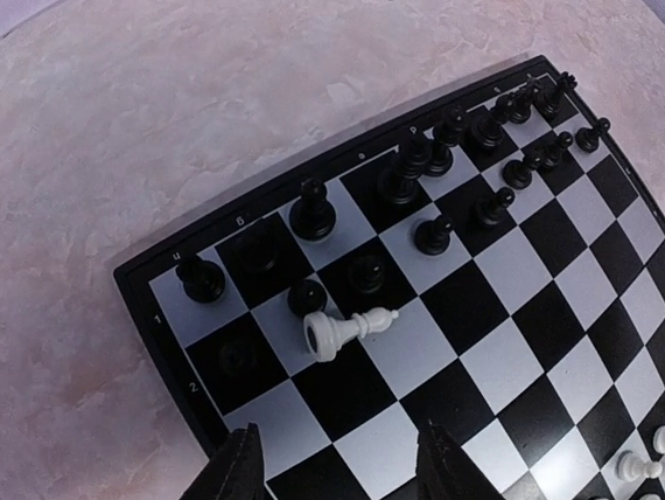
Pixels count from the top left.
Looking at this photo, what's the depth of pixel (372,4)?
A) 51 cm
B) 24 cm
B
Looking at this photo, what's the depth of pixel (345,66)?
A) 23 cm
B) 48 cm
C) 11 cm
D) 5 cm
A
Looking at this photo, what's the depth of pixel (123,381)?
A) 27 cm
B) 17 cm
B
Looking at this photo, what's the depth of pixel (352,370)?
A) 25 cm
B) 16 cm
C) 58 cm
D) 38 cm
B
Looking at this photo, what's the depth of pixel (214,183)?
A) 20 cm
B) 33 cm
A
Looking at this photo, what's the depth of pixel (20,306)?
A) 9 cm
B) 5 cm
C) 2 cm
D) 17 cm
D
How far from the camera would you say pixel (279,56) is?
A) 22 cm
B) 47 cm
A
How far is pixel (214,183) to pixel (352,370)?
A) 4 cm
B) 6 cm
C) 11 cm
C
